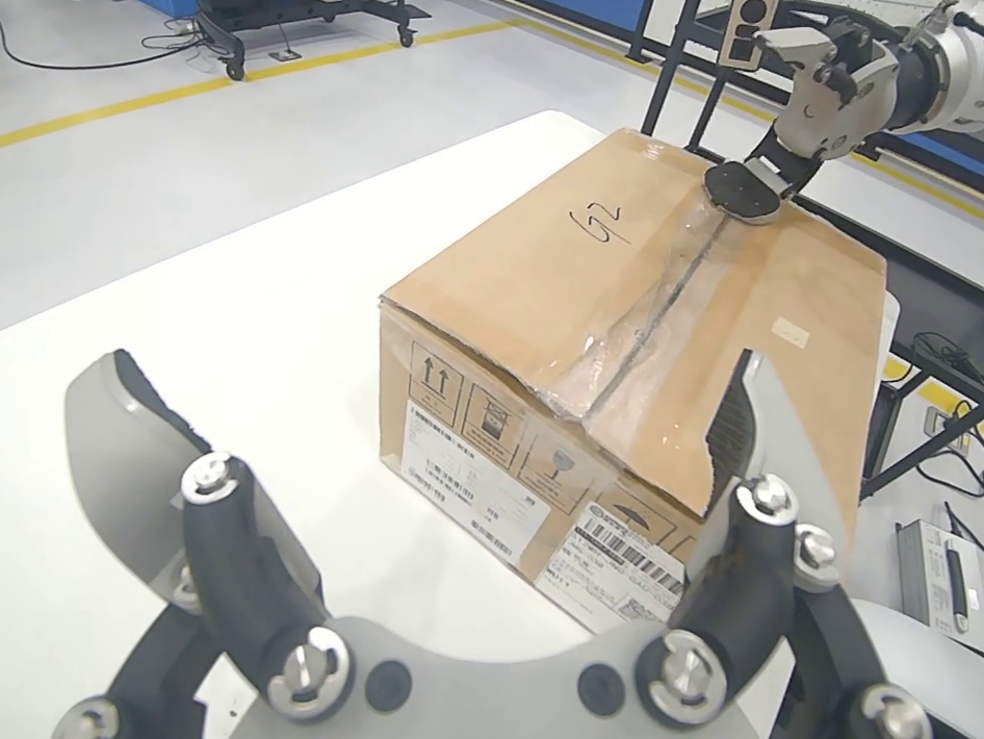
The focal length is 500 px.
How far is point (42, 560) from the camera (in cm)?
28.7
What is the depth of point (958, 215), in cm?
225.3
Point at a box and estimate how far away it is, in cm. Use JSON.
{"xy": [555, 366], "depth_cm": 23.8}
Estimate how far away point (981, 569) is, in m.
1.034
